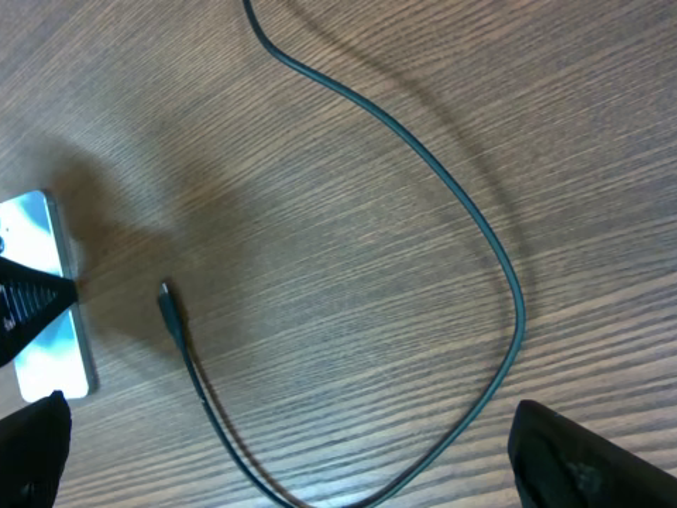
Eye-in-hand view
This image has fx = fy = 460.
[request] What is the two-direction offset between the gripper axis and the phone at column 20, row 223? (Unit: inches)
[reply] Move 7.6 inches left and 1.7 inches down.
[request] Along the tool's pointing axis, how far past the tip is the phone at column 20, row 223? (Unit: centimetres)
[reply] Roughly 22.9 centimetres ahead of the tips.
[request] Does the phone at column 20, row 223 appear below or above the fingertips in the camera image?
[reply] The phone at column 20, row 223 appears above the fingertips in the camera image.
